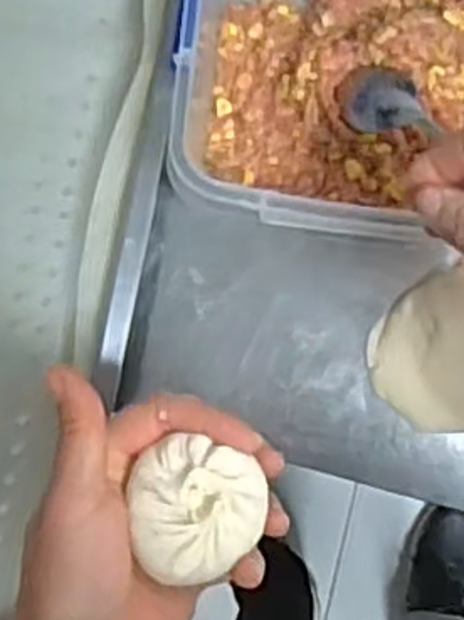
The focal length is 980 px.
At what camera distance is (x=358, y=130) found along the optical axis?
529 mm

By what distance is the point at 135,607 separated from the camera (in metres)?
0.410

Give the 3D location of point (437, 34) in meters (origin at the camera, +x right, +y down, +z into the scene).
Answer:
(0.113, -0.151, 0.525)

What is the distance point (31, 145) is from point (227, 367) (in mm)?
180

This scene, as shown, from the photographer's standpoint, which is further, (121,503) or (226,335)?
(226,335)

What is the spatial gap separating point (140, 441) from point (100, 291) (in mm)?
154

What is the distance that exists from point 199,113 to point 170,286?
4.17 inches

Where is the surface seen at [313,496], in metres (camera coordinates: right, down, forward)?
(0.115, 0.262, 1.380)

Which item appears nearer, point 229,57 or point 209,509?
point 209,509

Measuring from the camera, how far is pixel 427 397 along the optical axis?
575mm

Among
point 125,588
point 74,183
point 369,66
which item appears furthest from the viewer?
point 74,183

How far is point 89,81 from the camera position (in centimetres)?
59.3

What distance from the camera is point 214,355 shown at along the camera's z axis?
588mm

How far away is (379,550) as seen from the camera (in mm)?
1341

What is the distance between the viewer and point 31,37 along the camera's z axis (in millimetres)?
609

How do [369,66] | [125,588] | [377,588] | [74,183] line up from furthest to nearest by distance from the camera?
1. [377,588]
2. [74,183]
3. [369,66]
4. [125,588]

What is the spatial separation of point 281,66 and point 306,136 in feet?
0.165

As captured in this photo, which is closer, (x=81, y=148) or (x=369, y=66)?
(x=369, y=66)

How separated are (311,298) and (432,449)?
11.6 centimetres

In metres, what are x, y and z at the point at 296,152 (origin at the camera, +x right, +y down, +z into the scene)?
(0.036, -0.088, 0.543)

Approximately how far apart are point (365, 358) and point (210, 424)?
177 mm

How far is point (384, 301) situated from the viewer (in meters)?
0.575

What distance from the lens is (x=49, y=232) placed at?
595 millimetres
